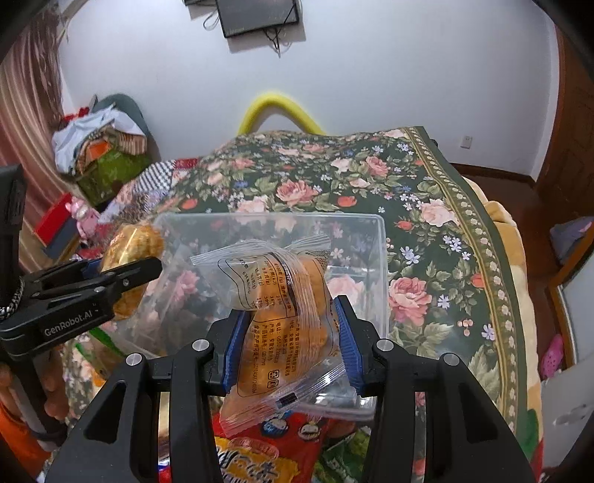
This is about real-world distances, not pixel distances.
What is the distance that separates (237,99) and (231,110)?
8.6 cm

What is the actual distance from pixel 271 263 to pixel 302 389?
0.068 meters

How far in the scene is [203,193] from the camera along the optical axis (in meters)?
0.383

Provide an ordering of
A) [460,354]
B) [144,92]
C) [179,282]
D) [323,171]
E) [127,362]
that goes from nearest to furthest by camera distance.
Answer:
[127,362] < [460,354] < [179,282] < [323,171] < [144,92]

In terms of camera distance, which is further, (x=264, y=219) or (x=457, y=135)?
(x=457, y=135)

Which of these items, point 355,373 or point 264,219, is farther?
point 264,219

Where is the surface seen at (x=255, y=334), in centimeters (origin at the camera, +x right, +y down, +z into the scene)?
(-1.4, 3.7, 9.1)

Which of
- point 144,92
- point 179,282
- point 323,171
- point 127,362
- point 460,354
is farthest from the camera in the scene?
point 144,92

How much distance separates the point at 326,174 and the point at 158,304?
1.097 feet

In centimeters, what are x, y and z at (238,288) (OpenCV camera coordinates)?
(-2.1, 1.7, 9.1)

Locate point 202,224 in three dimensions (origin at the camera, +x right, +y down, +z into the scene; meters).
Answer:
(-0.099, -0.025, 0.245)

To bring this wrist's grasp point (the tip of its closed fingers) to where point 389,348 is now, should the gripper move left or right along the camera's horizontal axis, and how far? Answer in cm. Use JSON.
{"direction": "right", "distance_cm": 3.5}

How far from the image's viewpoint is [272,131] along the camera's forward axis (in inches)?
25.47

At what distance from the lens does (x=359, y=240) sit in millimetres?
209

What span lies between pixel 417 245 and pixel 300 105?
47.32 inches

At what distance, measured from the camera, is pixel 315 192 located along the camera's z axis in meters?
0.348

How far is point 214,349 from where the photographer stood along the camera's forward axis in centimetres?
7.5

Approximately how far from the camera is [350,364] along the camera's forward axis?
0.248 ft

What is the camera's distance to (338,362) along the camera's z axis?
0.115m

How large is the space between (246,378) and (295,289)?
47 mm

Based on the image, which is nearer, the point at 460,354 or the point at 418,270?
the point at 460,354

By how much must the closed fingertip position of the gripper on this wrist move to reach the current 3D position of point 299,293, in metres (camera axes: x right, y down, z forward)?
(0.003, -0.017, -0.035)

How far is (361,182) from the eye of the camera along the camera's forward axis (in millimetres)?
363

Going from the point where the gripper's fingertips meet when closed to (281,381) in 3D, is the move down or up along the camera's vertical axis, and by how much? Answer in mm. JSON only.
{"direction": "down", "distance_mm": 27}

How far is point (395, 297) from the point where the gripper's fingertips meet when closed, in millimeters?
133

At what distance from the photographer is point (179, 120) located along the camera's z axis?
1.215 meters

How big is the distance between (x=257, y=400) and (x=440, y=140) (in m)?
1.629
